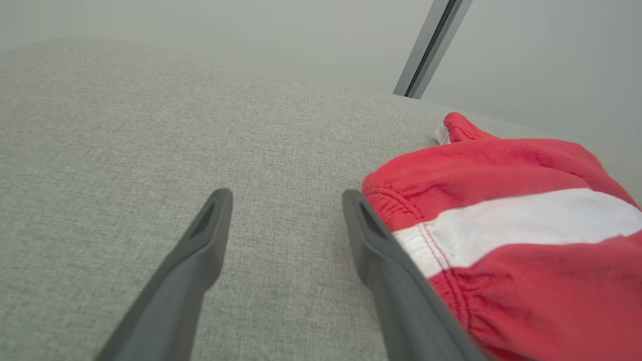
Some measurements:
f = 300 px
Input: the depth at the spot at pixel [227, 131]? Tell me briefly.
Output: 22.8 cm.
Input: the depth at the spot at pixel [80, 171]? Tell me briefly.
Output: 16.9 cm.
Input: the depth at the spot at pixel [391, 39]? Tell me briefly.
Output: 61.6 cm.
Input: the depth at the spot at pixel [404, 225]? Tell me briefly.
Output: 13.1 cm.
